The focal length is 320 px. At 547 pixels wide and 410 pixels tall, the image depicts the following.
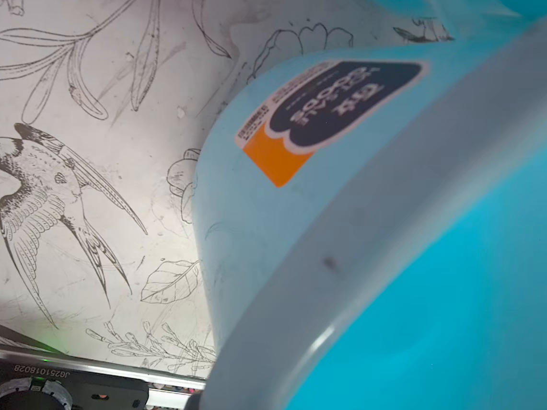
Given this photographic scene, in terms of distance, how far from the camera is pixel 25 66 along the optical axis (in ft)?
0.594

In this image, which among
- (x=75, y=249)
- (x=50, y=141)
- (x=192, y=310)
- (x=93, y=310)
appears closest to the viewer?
(x=50, y=141)

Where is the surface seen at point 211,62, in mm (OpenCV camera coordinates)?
(-43, -88, 217)

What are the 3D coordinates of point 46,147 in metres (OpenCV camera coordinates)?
(-0.151, -0.036, 0.198)

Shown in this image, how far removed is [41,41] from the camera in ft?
0.592

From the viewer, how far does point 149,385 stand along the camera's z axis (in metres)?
0.293

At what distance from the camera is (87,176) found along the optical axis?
0.213 metres

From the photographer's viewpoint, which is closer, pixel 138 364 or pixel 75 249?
pixel 75 249

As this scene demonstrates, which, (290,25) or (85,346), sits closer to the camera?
(290,25)

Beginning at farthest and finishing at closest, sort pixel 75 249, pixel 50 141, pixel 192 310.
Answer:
pixel 192 310 → pixel 75 249 → pixel 50 141

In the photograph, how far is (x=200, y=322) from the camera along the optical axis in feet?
0.937

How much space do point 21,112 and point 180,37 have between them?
0.361ft

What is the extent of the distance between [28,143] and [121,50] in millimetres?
83

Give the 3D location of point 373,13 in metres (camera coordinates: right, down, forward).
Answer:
(0.065, -0.121, 0.243)

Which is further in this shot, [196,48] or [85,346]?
[85,346]

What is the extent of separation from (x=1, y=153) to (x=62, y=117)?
0.151 feet

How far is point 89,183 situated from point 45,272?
0.256 ft

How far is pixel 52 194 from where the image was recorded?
20.8cm

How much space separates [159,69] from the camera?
0.681ft

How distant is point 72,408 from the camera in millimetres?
258

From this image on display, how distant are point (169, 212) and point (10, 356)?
18.2 centimetres

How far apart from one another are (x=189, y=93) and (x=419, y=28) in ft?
0.562

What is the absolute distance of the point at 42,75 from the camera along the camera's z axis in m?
0.186
